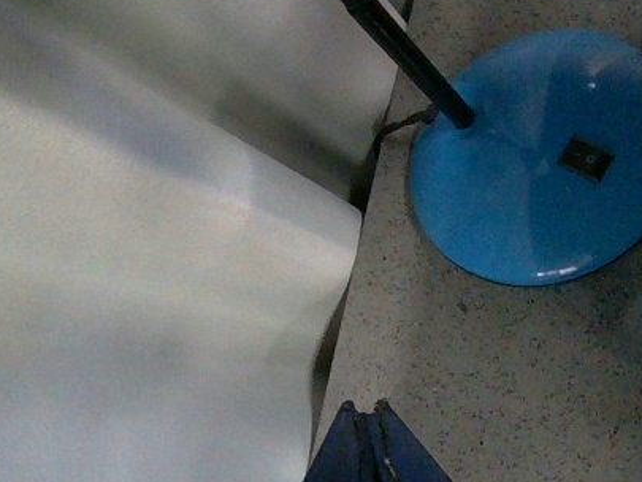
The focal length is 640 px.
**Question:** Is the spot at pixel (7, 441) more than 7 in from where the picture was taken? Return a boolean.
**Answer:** true

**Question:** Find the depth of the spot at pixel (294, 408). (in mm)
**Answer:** 401 mm

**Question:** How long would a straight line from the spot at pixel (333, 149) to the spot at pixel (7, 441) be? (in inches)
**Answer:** 10.8 in

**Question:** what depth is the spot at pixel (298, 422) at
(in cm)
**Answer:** 39.5 cm

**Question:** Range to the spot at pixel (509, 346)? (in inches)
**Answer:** 13.0 in

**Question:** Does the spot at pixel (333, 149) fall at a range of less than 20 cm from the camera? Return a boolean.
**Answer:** false

